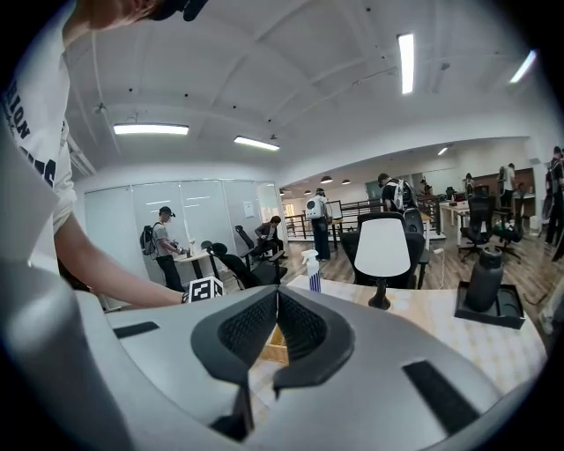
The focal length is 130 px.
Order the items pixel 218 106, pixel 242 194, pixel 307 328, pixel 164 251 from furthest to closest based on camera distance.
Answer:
pixel 242 194, pixel 218 106, pixel 164 251, pixel 307 328

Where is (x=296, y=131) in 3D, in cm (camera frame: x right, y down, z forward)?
(53.7, -292.8, 379.3)

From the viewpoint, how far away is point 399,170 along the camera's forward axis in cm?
308.5

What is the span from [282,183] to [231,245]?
2753 mm

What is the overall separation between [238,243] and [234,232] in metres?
0.315

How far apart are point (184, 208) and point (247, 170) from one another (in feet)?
7.121

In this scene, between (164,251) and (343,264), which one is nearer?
(164,251)

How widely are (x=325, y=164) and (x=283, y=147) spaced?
1.714 m

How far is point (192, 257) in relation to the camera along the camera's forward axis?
206.2 cm

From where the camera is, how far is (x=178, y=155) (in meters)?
2.650

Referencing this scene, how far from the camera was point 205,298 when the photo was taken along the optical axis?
24.8 centimetres

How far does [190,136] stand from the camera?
8.968ft

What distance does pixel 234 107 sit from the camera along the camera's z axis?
2.432 meters

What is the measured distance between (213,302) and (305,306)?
0.056 m

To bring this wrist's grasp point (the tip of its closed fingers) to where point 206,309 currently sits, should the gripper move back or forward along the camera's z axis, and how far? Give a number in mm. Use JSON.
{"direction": "back", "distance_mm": 46}

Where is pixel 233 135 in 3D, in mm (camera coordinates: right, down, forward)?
(-1281, -2443, 3232)

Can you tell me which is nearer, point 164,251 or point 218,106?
point 164,251

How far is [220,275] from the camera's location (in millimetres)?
2993

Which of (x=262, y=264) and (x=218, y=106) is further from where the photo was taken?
(x=218, y=106)

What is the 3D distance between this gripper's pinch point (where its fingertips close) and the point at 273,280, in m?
1.531

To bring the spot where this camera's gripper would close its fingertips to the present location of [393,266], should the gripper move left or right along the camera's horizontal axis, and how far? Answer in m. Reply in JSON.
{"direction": "right", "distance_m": 0.382}

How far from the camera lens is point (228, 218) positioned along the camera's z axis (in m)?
3.493

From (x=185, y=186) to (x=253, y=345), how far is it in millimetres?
3682

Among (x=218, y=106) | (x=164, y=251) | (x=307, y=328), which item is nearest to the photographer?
(x=307, y=328)

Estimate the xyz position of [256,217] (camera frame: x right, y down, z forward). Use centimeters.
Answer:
(-71.6, -16.8, 410.7)

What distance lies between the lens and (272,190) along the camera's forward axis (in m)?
4.665

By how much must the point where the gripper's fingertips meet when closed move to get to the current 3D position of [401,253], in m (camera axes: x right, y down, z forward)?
(0.416, 0.051, 0.245)
